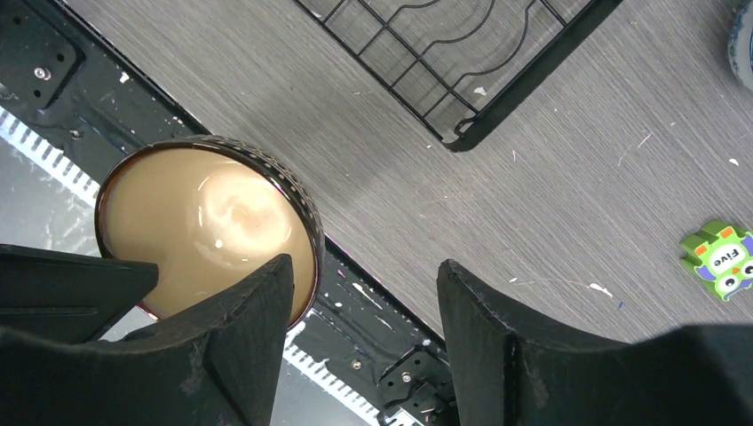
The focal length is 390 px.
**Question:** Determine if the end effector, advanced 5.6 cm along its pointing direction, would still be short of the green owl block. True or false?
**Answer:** True.

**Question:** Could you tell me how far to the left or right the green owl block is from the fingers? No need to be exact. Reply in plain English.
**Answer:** 33 cm to the right or so.

